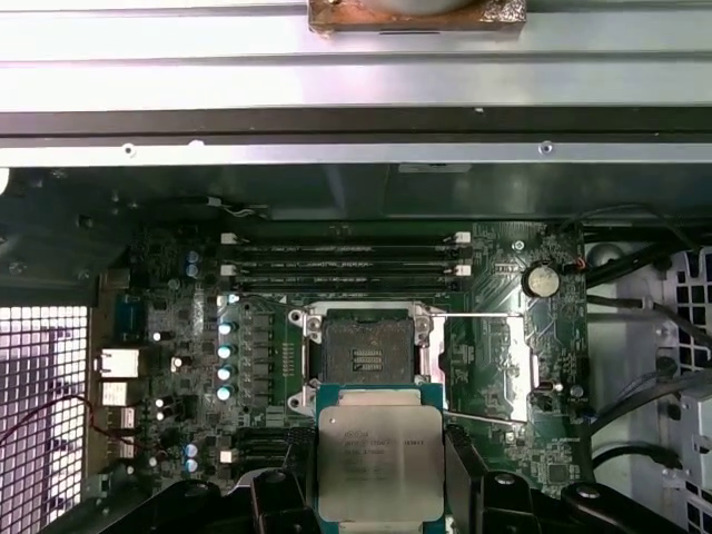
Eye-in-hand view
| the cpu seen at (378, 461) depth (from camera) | 150 mm |
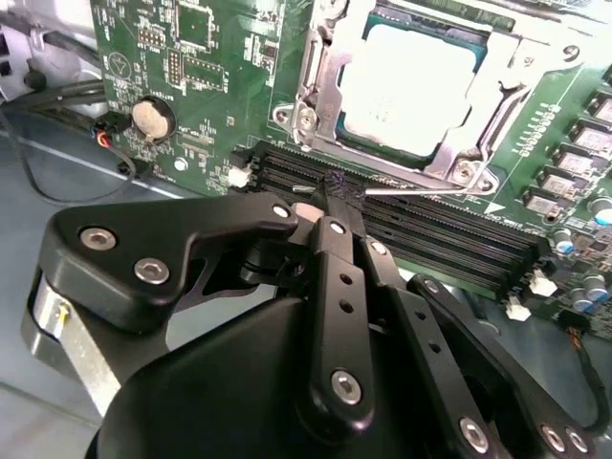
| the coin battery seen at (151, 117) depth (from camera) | 187 mm |
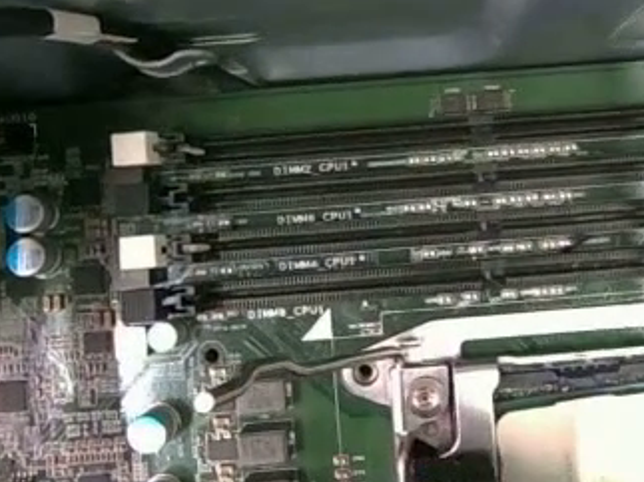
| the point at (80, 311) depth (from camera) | 176 mm |
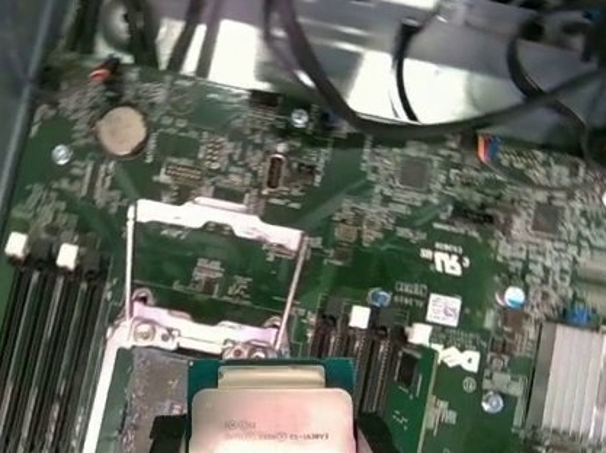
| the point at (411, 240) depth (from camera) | 247 mm |
